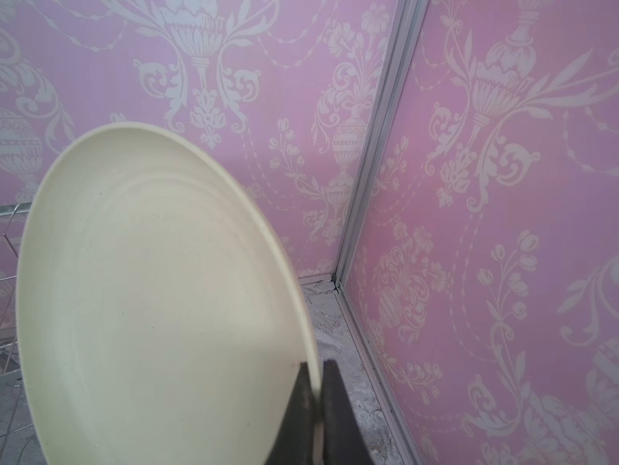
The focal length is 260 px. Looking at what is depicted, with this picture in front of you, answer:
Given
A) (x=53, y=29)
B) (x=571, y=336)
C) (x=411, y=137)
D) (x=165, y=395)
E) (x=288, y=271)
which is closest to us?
(x=288, y=271)

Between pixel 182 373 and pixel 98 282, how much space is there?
0.068 metres

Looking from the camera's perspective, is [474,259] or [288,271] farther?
[474,259]

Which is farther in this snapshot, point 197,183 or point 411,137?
point 411,137

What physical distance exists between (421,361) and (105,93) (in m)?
0.680

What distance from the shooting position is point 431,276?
0.455 m

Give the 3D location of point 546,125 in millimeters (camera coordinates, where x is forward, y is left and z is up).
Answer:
(269, -255, 107)

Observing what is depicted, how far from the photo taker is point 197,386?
13.2 cm

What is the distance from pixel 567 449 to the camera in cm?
28.4

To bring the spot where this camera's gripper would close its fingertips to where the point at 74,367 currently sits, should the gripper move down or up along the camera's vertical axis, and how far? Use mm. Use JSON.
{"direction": "down", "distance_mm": 25}

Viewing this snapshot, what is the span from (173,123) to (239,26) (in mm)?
176

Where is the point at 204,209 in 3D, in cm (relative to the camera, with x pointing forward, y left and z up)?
(11.6, 4.6, 1.0)

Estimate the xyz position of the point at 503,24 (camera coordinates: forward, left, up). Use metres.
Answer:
(0.298, -0.232, 0.231)

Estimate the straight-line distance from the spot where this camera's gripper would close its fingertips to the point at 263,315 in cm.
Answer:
3.2

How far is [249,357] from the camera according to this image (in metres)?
0.119

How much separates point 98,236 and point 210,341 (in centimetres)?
8.1

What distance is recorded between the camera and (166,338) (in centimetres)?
13.7

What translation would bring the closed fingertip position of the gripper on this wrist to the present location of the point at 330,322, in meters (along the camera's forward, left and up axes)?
(0.577, -0.053, -0.167)

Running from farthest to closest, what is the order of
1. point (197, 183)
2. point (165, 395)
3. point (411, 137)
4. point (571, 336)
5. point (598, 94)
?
point (411, 137), point (571, 336), point (598, 94), point (165, 395), point (197, 183)

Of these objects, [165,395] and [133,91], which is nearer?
[165,395]

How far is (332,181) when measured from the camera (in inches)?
23.66

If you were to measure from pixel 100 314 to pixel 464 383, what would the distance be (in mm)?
480

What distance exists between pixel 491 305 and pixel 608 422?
137 mm

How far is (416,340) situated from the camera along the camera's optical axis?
510 mm

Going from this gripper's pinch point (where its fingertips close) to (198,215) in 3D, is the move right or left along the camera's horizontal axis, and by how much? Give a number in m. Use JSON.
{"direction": "left", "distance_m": 0.051}

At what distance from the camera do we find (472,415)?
1.317ft

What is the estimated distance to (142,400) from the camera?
0.474 ft
